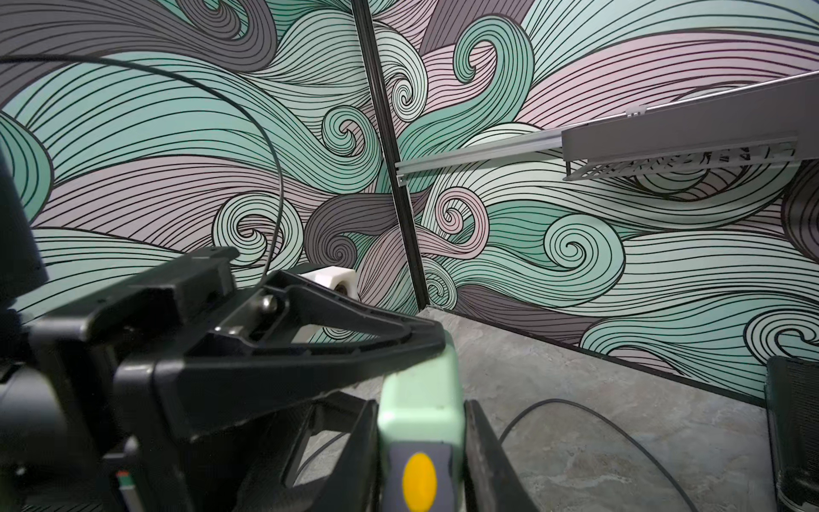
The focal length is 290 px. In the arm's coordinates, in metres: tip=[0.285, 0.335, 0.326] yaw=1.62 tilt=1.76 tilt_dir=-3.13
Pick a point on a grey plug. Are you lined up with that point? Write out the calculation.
Grey plug: at (420, 480)
Spot straight below the gripper: (418, 417)
Offset right in the picture ≈ 0.002 m
Offset up in the picture ≈ -0.026 m
Picture right, in the arm's axes = (cos(yaw), sin(yaw)) = (cos(1.62), sin(1.62)) = (-0.049, 0.999)
Picture up, in the arm's axes = (-sin(yaw), cos(yaw)) = (-0.999, -0.049)
Move = offset right * picture right + offset up * picture up = 0.002 * (-0.049, 0.999) + (-0.026) * (-0.999, -0.049) = (0.026, 0.003) m
Goal = tip + move = (0.285, 0.335) + (0.026, 0.003) = (0.311, 0.338) m
Distance to move = sqrt(0.026^2 + 0.003^2) = 0.026 m
Lined up (within 0.02 m)? 0.026 >= 0.02, so no
